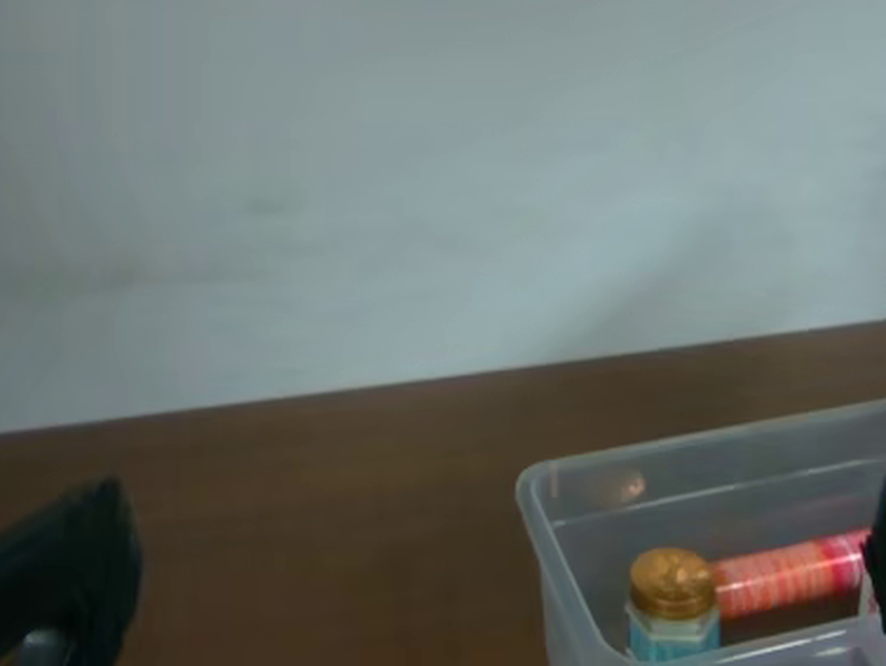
> Work out how far left or right the small balm jar is from the claw.
A: 75 millimetres right
B: 75 millimetres left
A
> How far is the small balm jar in front of your fingers, counting only the direction they point?
A: 173 millimetres
B: 374 millimetres
C: 37 millimetres
D: 80 millimetres
A
> Where is the container seen at (746,488) left-right relative to the gripper fingers, and how far?
A: 123 millimetres left
B: 123 millimetres right
B
> camera view, up or down, to get the fingers pointed at the small balm jar
A: down
B: up
A
> How far forward, along the gripper's axis, is the container seen at (746,488) from the tips of the jaws?
A: 372 millimetres
B: 230 millimetres
B
